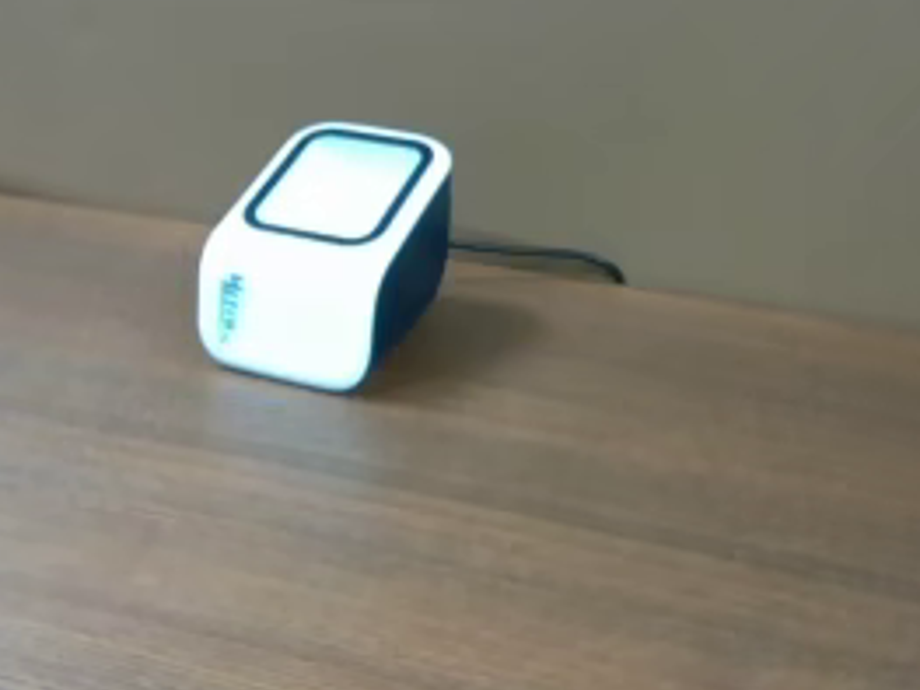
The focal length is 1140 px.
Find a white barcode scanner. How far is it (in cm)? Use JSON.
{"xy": [327, 246], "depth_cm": 50.3}
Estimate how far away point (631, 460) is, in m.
0.472
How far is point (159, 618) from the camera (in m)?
0.374
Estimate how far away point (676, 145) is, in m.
0.594
